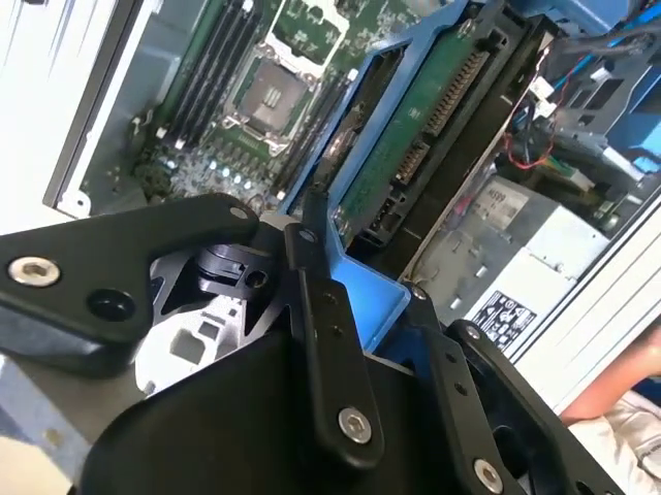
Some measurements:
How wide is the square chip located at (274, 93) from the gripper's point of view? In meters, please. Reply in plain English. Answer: Just about 0.051 m.
